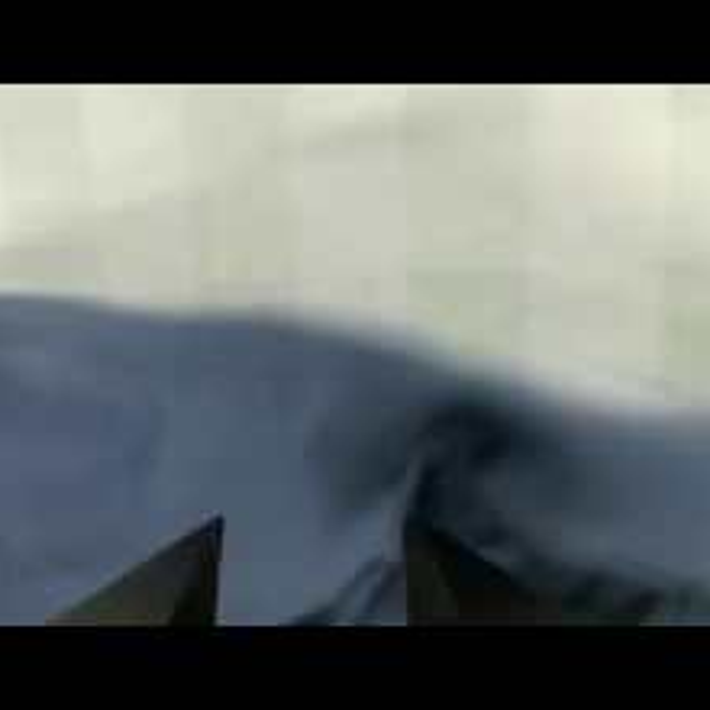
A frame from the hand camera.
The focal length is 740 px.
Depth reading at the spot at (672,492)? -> Around 0.258m.
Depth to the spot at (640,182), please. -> Around 0.252m.
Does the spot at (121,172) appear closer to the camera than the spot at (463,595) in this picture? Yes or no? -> No.
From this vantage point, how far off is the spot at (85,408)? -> Around 0.321m.
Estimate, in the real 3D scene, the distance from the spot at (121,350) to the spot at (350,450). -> Around 0.109m.
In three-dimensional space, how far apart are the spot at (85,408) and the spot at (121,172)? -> Around 0.103m.
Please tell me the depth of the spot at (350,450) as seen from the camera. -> Around 0.288m.
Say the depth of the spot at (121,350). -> Around 0.312m.
